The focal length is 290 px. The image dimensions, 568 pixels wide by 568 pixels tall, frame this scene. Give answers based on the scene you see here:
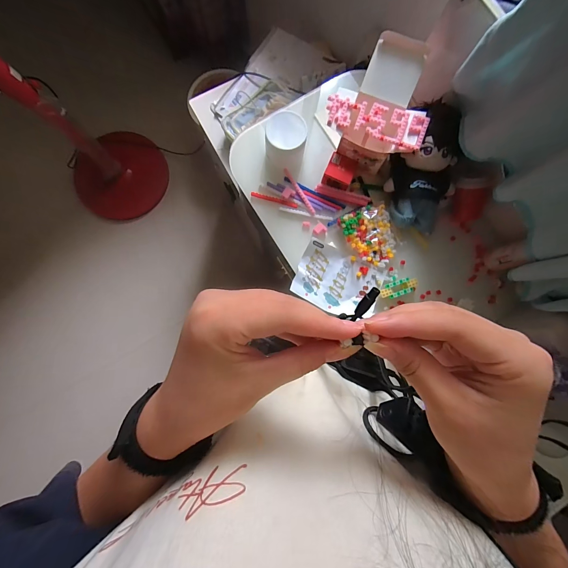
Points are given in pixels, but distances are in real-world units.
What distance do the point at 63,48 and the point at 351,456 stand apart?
1571mm

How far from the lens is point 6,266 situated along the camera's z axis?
3.693 feet

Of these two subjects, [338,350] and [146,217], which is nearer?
[338,350]

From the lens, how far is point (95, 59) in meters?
1.163

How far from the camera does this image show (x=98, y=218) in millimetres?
1318

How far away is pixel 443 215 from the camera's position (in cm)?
57.7

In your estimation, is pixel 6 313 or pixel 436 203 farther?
pixel 6 313

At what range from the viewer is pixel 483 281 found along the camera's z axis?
0.581 meters

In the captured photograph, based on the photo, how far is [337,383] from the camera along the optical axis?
320 millimetres

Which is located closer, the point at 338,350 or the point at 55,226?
the point at 338,350

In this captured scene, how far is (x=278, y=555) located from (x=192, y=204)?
1.402m

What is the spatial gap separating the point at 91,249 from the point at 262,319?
4.645ft

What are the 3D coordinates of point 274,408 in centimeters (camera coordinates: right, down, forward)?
(-0.8, 10.6, 24.5)

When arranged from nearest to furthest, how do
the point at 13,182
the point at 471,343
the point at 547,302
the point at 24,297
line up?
the point at 471,343 → the point at 547,302 → the point at 13,182 → the point at 24,297

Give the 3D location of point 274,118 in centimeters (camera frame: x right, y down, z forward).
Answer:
(-1.8, -29.2, 51.0)

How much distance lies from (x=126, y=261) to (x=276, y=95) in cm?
96.9

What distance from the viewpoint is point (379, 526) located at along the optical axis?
159 mm

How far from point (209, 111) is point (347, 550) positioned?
0.895m

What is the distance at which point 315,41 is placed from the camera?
31.18 inches

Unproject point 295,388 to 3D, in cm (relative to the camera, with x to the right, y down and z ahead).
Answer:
(1.1, 10.3, 28.7)

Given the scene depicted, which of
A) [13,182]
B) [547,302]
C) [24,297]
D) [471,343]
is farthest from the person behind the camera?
[24,297]

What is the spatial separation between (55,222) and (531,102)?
5.091ft

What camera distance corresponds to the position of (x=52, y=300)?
1.230 meters
